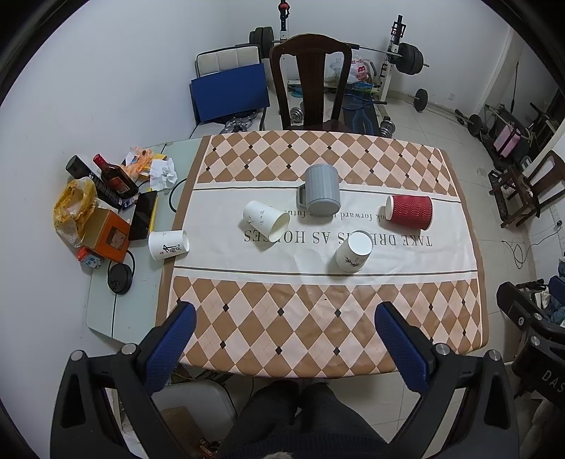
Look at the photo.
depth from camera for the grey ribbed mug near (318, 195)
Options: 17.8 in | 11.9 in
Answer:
17.8 in
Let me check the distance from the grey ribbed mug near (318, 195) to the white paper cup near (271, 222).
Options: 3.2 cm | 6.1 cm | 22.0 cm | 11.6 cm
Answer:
11.6 cm
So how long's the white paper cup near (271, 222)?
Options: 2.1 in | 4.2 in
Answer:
4.2 in
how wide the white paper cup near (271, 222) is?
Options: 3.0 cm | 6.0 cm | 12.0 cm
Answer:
6.0 cm
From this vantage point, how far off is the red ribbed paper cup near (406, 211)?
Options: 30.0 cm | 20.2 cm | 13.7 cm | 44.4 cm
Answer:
44.4 cm
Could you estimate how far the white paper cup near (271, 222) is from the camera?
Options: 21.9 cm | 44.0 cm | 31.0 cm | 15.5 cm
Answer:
44.0 cm
